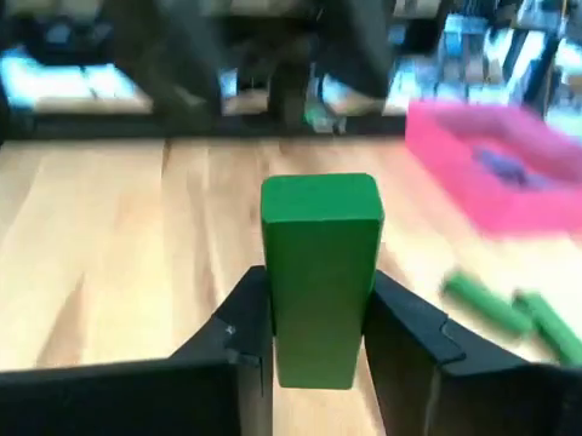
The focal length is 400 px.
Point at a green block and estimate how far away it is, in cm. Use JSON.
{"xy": [321, 210], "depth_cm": 7.5}
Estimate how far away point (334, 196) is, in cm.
7.7
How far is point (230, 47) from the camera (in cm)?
17.8
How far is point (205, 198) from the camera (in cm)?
43.0
